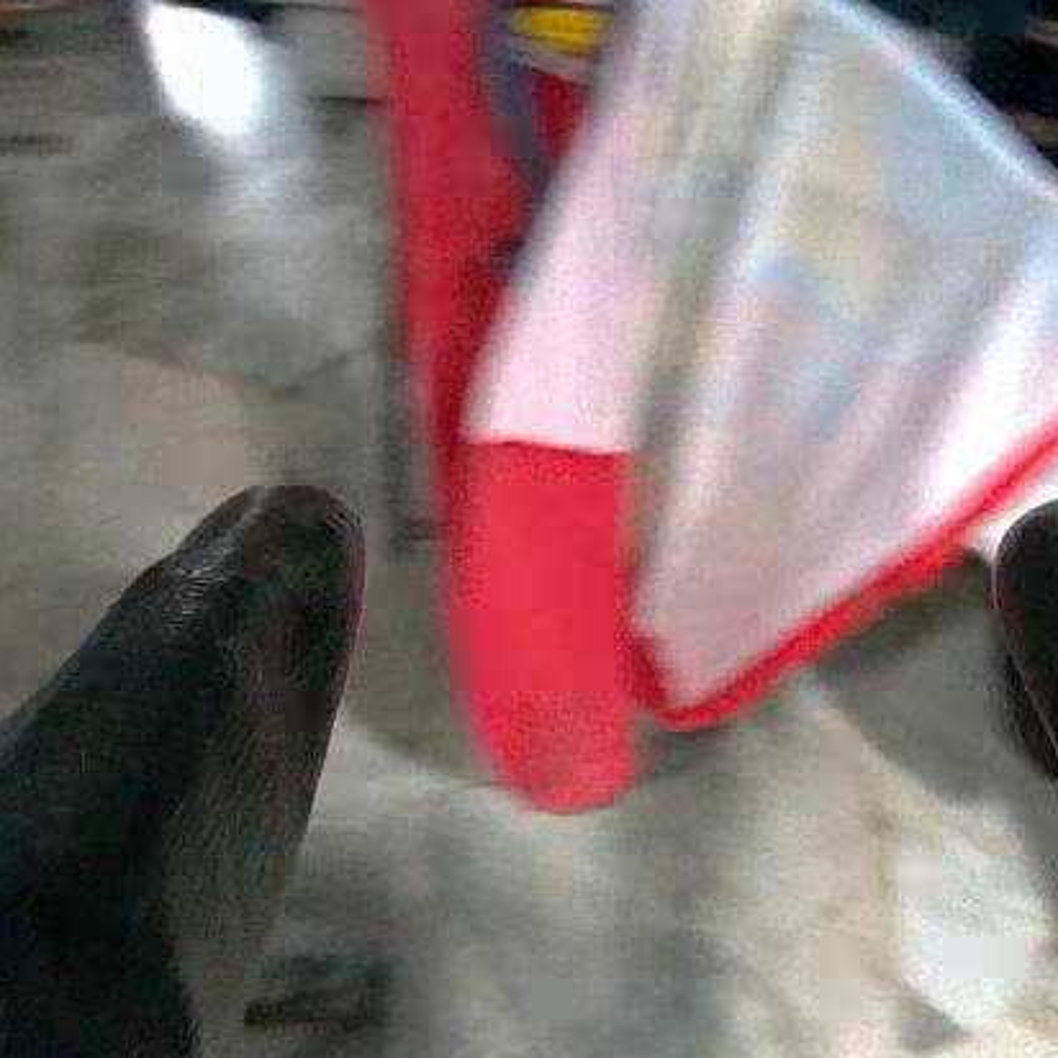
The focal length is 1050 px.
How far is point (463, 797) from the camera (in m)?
0.93
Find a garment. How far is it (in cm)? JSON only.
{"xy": [781, 188], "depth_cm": 40.3}
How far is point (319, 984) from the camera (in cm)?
81.7
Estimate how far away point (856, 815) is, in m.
0.96
